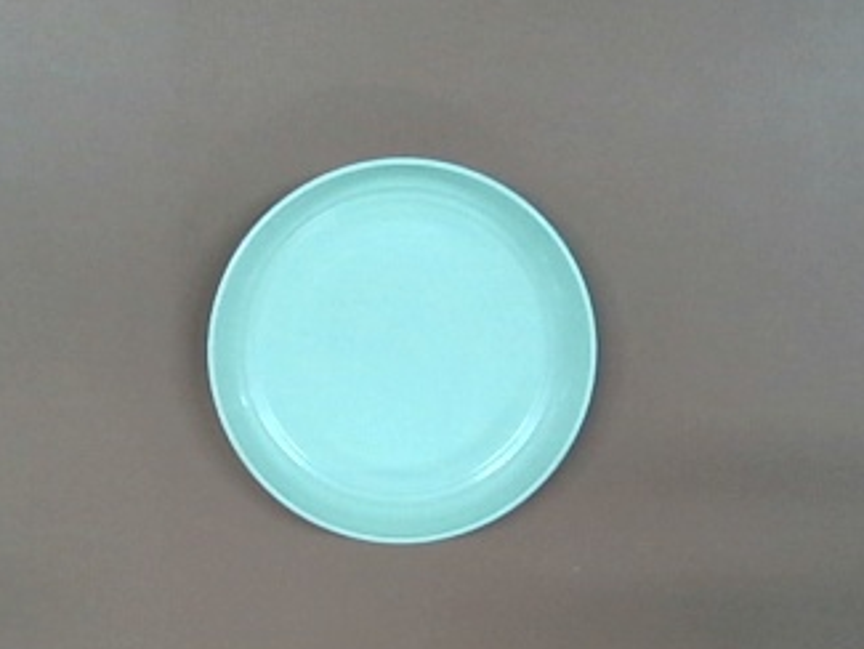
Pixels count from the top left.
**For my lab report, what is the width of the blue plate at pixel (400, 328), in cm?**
I'd say 19.7 centimetres.

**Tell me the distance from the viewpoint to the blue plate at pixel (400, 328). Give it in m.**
About 0.543 metres.

